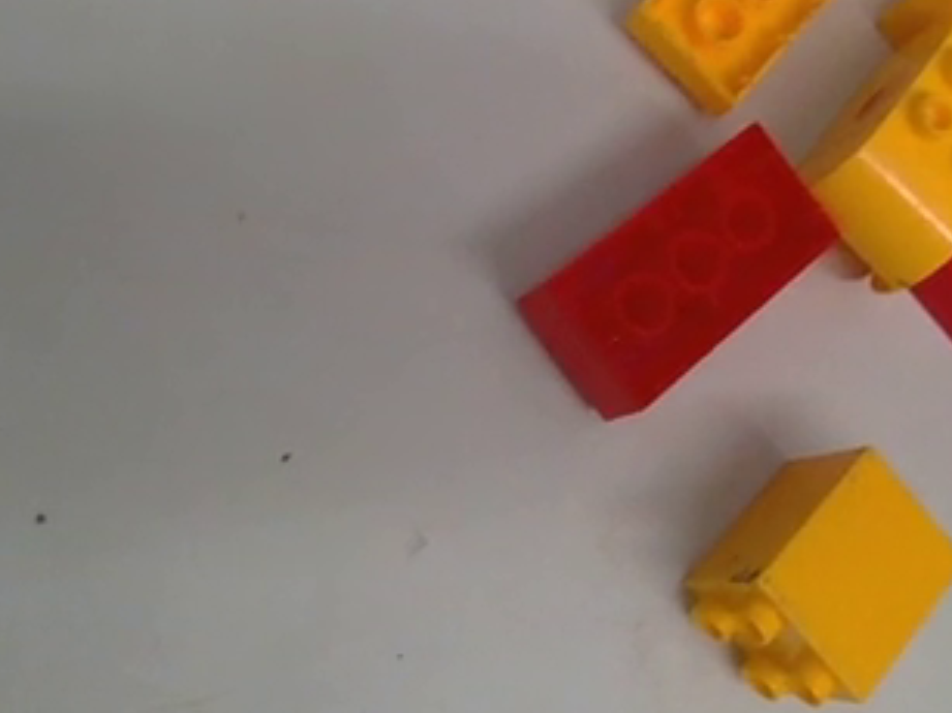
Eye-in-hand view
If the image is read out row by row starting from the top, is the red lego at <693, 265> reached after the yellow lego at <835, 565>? no
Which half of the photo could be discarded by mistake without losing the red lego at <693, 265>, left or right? left
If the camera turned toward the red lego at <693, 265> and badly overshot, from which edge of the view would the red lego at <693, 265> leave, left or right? left
